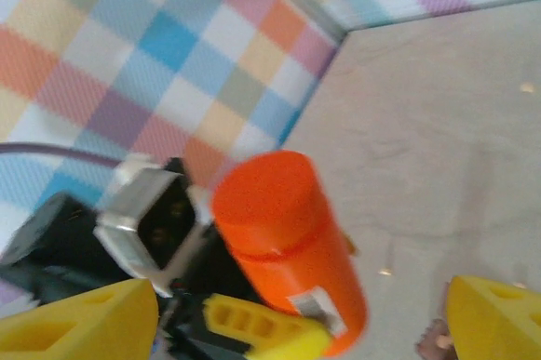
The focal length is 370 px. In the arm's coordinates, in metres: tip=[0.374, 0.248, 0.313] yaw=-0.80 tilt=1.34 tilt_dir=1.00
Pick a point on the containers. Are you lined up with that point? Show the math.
Containers: at (437, 350)
Spot straight below the gripper: below the picture
Offset right in the picture ~ -0.097 m
Offset up in the picture ~ 0.073 m
Picture right, in the arm's axes = (cos(yaw), sin(yaw)) = (cos(-0.80), sin(-0.80)) = (0.697, -0.717)
Picture up, in the arm's axes = (-sin(yaw), cos(yaw)) = (0.717, 0.697)
Move = offset right * picture right + offset up * picture up = -0.097 * (0.697, -0.717) + 0.073 * (0.717, 0.697) = (-0.015, 0.120) m
Target = tip + move = (0.374, 0.248) + (-0.015, 0.120) = (0.359, 0.368) m
Length of the move = sqrt((-0.015)**2 + 0.120**2) = 0.121 m
Lined up (within 0.02 m)? 0.121 >= 0.02, so no
